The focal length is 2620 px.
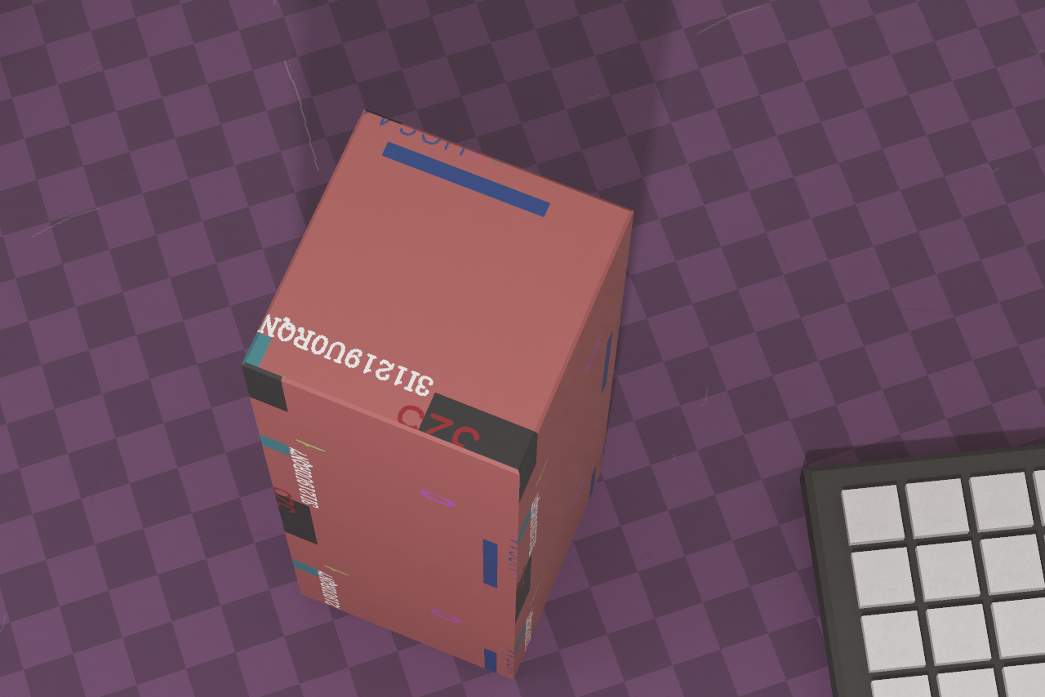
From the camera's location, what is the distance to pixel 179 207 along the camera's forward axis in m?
0.81

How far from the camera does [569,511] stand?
2.398 feet

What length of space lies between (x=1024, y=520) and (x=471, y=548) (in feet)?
0.64

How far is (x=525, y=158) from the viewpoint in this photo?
32.28 inches

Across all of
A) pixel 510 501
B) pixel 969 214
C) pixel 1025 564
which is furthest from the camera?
pixel 969 214

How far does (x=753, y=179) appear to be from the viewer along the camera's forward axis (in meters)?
0.82

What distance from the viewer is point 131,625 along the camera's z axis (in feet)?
2.51

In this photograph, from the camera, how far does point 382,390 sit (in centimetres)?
58.4

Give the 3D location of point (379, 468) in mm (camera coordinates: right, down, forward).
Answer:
(-34, 28, 617)

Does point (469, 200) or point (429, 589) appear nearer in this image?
point (469, 200)

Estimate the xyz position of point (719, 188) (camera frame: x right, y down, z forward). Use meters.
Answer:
(0.061, -0.050, 0.817)

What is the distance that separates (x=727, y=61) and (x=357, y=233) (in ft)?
0.87

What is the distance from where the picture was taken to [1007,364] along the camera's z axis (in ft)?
2.62

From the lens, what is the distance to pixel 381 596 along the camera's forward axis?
28.81 inches

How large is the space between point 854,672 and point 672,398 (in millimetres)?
102

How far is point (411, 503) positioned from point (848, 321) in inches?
8.49

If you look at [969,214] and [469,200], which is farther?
[969,214]
